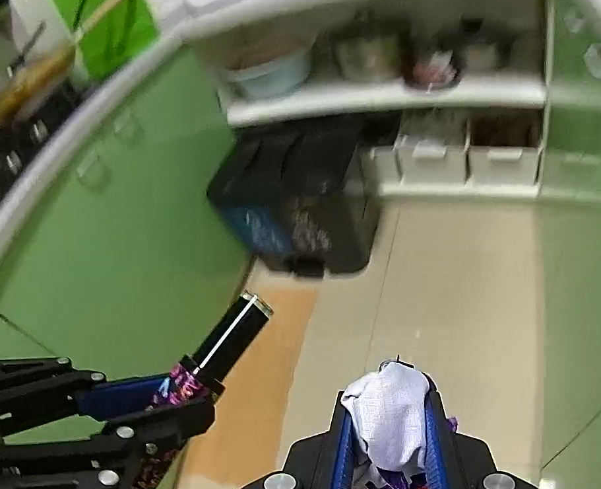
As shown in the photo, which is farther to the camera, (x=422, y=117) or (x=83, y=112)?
(x=422, y=117)

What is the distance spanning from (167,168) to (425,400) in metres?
1.017

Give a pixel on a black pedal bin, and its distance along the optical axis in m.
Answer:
(299, 196), 0.990 m

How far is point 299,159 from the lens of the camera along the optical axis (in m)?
1.060

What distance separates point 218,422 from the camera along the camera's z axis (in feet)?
3.473

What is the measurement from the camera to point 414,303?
3.537 feet

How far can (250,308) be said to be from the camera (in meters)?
0.200

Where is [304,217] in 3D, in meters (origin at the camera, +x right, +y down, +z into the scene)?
(0.009, -0.071, 1.054)

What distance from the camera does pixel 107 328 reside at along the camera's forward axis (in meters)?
0.834

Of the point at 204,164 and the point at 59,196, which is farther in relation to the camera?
the point at 204,164

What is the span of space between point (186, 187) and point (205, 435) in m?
0.687

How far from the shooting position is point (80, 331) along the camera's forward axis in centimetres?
76.5

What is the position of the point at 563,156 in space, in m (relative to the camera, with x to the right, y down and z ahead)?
(0.493, -0.190, 0.653)

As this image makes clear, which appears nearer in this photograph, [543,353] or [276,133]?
[543,353]

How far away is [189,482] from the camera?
969 millimetres

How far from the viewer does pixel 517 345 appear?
0.883 meters

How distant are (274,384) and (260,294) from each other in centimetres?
32.9

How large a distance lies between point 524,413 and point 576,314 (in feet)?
1.282
